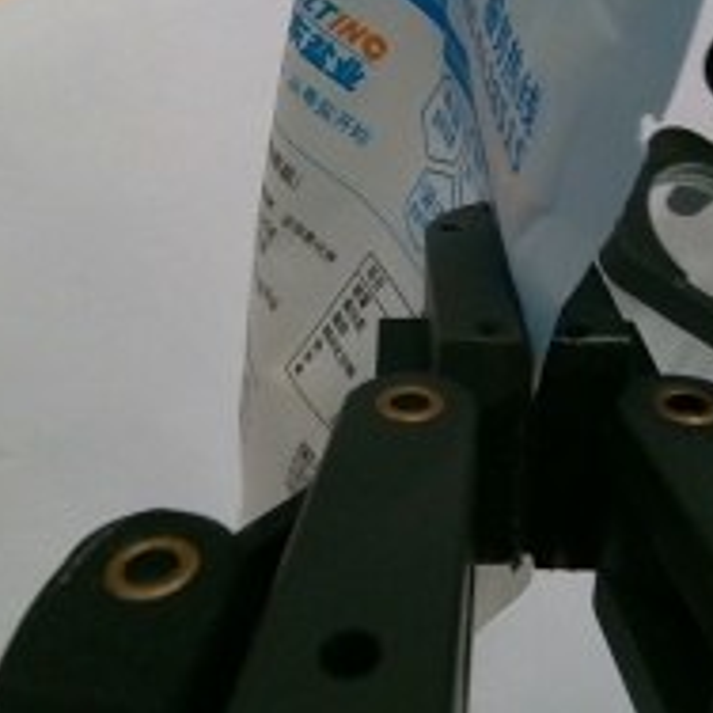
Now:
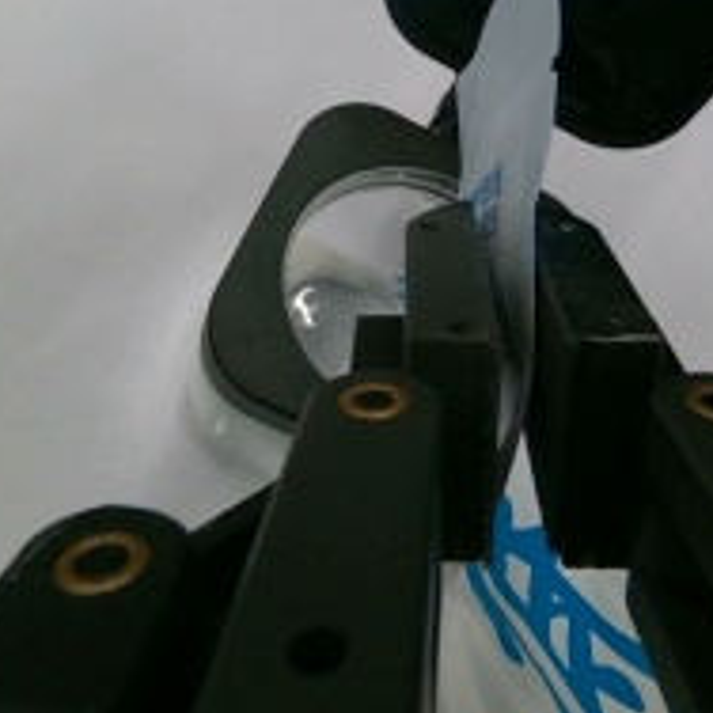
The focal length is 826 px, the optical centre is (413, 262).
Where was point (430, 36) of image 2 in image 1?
out of view
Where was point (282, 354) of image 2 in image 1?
[649, 249]
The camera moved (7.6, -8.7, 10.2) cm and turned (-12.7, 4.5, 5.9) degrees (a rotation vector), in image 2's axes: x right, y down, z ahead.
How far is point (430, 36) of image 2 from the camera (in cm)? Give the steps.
Same point in image 1: out of view, so can't triangulate
Depth ≈ 17.8 cm
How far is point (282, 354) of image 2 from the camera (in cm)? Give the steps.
Same point in image 1: (649, 249)
Lens distortion: small
Corrected for the turn = (649, 249) rotated by (12.7, -4.5, -5.9) degrees = (574, 43)
Parallax in y = 43 − 354 = -311 px
Pixels from centre = 43 − 262 = -219 px
Depth = (focal length × move down − pixels from centre × move ahead) / parallax = (826 × (-8.7) − (-219) × 10.2) / (-311) = (-7186.2 − (-2233.8)) / (-311) = -4952.4 / (-311) = 15.9 cm
